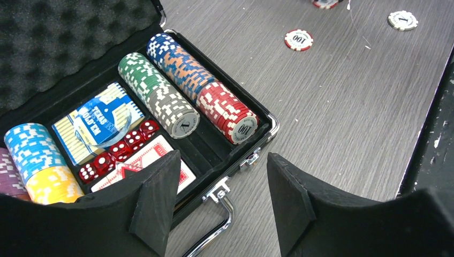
<question>gripper axis vs the case handle at (216, 194): inside 4 cm?
(A) No
(B) Yes</question>
<answer>(A) No</answer>
<question>How far ahead of the fingertips is the case handle at (216, 194), measured along the gripper's pointing direction?
(A) 2.6 cm
(B) 1.3 cm</question>
<answer>(B) 1.3 cm</answer>
